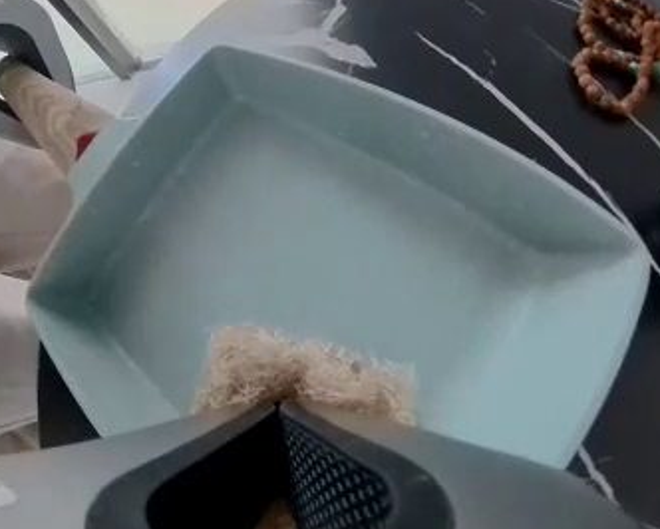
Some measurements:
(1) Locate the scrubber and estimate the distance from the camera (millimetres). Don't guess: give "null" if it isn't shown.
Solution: <307, 368>, 118 mm
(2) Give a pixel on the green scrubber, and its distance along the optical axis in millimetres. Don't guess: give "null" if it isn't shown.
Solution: null
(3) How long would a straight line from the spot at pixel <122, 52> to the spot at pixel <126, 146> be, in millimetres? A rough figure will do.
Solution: 1450 mm
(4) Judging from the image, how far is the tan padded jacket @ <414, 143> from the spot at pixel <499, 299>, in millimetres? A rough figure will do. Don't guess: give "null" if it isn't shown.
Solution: null
